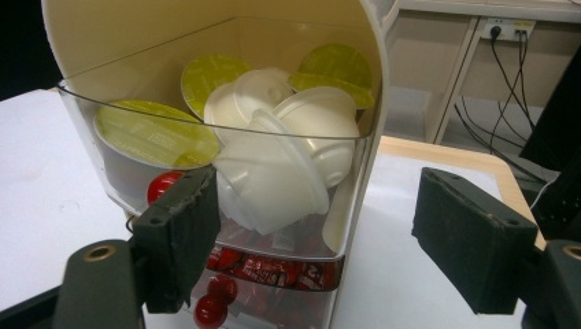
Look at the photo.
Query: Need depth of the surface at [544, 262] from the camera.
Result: 61 mm
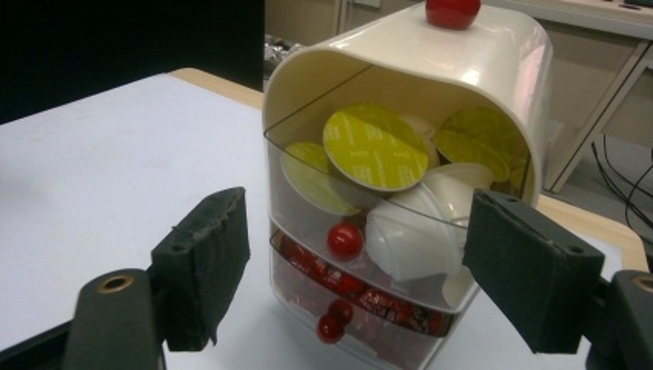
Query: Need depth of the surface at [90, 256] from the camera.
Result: 295 mm
